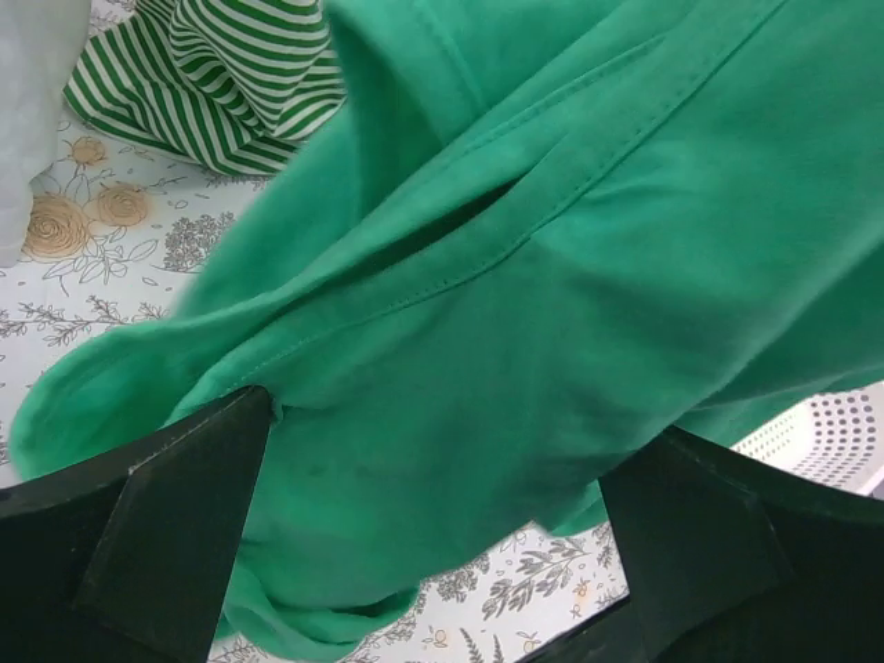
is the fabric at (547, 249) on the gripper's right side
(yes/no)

Yes.

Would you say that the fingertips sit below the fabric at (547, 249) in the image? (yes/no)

Yes.

